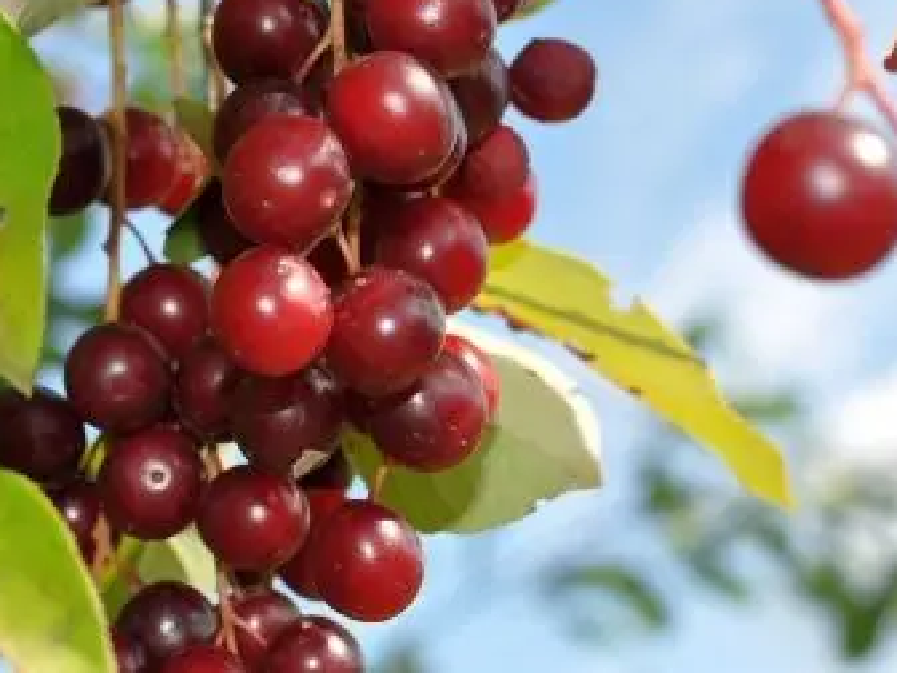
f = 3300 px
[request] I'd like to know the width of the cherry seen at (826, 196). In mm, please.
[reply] 10 mm.
